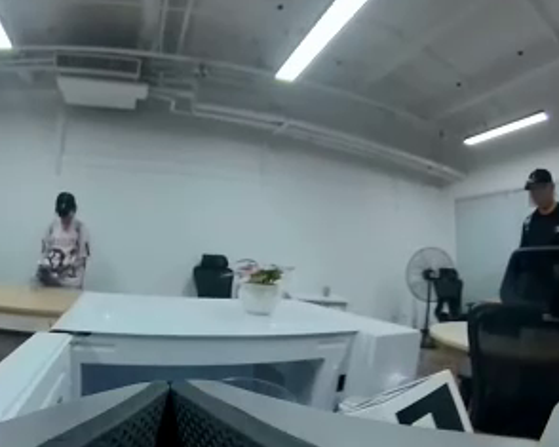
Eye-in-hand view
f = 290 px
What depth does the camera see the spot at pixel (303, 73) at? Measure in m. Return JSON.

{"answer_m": 3.92}

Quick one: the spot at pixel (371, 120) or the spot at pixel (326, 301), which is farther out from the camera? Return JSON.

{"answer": "spot at pixel (371, 120)"}

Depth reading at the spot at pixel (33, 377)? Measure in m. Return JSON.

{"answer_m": 0.11}

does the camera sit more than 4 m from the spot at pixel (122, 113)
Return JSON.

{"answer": false}

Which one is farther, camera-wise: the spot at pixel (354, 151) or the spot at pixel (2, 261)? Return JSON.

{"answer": "spot at pixel (354, 151)"}

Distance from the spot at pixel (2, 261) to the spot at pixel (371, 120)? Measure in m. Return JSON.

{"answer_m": 5.61}

